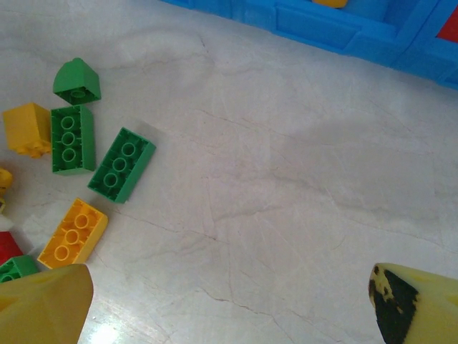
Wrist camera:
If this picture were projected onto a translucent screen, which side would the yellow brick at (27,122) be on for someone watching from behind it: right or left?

right

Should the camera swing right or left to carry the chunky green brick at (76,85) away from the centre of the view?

right

